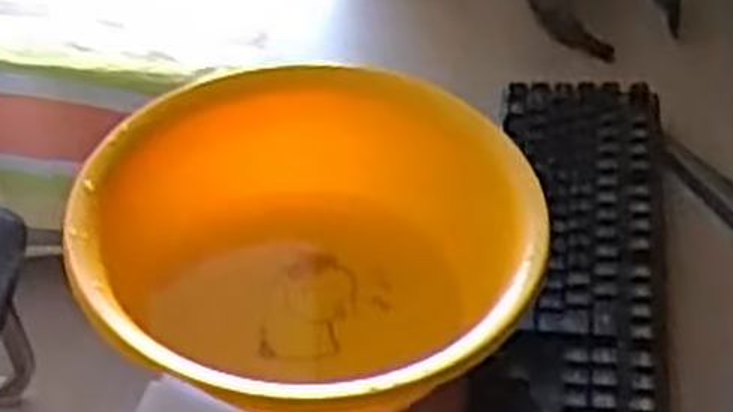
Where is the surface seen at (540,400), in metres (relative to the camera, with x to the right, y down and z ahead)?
(0.116, 0.130, 0.797)

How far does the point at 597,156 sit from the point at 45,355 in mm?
986

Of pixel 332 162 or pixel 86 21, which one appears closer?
pixel 332 162

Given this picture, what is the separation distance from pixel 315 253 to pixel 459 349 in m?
0.225

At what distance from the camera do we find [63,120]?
1631 mm

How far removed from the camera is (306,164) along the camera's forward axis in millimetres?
899

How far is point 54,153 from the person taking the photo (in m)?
1.697

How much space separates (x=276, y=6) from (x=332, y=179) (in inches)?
31.64

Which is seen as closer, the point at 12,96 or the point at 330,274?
the point at 330,274

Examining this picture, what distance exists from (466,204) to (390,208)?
0.212 feet

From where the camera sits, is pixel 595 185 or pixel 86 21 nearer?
pixel 595 185

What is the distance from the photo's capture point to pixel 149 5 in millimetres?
1729

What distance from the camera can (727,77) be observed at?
118.5 centimetres

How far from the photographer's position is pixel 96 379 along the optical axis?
66.02 inches

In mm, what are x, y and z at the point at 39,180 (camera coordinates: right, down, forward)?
(-489, -38, 1756)

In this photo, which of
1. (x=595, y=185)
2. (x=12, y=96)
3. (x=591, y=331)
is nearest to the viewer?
(x=591, y=331)

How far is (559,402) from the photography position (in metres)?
0.793

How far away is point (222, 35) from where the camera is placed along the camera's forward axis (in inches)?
65.98

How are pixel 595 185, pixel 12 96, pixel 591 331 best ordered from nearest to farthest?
pixel 591 331 → pixel 595 185 → pixel 12 96

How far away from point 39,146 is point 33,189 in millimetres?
112

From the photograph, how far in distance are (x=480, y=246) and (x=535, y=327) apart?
0.228 ft

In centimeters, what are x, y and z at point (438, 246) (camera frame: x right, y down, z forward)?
(5.3, 3.0, 88.2)

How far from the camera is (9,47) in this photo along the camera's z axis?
162.3 centimetres
